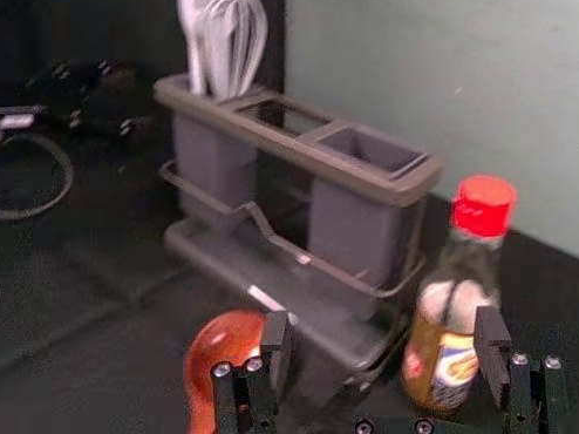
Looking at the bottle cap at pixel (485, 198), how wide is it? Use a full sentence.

The width of the bottle cap at pixel (485, 198) is 2.9 cm.

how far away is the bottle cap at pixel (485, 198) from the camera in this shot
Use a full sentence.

Seen from the camera, the bottle cap at pixel (485, 198) lies at a depth of 24.3 cm.

